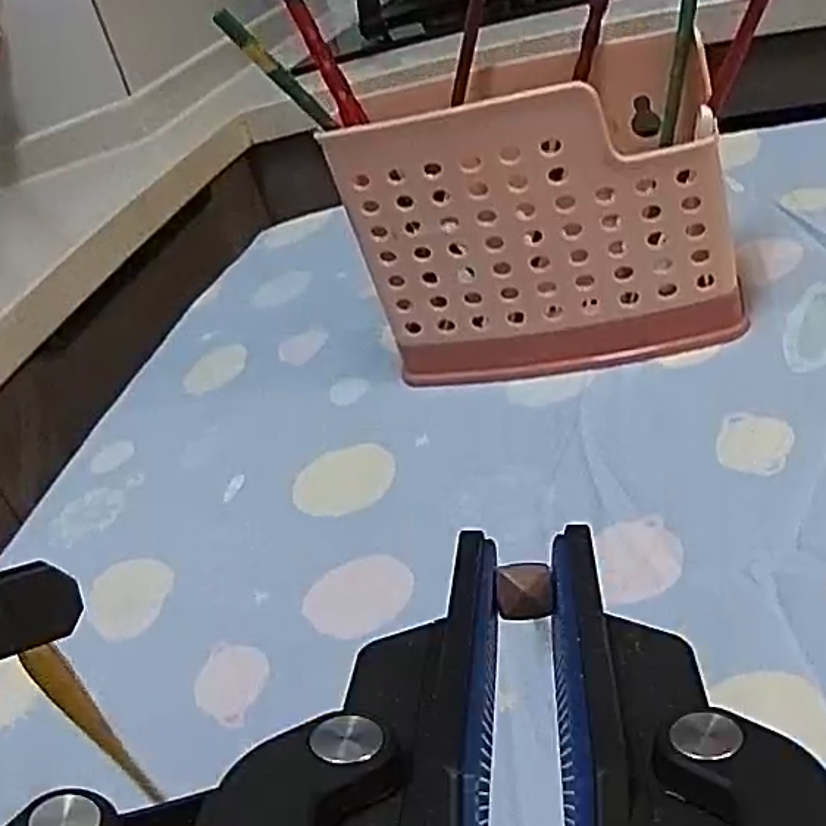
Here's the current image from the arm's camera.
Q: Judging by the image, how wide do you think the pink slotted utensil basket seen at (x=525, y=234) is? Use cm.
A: approx. 18 cm
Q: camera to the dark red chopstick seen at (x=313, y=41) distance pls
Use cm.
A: approx. 44 cm
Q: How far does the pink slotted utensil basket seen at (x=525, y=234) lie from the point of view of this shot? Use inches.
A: approx. 17 in
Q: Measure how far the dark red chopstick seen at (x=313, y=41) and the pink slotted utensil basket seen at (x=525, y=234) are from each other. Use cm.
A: approx. 15 cm
